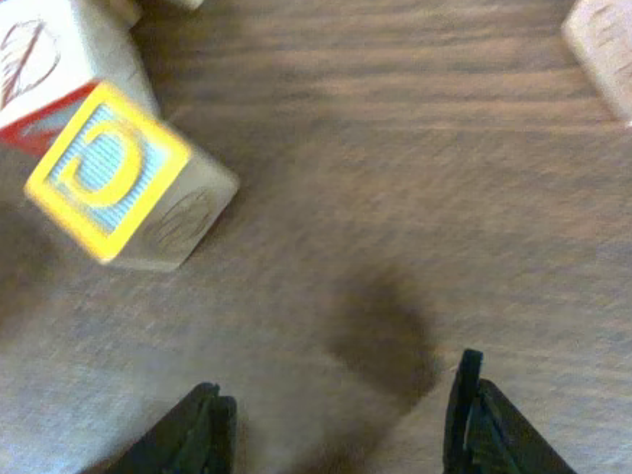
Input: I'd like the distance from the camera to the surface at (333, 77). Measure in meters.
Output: 0.128m
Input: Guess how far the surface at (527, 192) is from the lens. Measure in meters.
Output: 0.115m
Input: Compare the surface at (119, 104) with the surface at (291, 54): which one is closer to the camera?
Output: The surface at (119, 104)
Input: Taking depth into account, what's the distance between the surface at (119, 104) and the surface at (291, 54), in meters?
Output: 0.050m
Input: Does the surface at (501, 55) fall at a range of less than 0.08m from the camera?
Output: Nope
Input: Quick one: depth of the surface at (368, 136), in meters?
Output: 0.124m
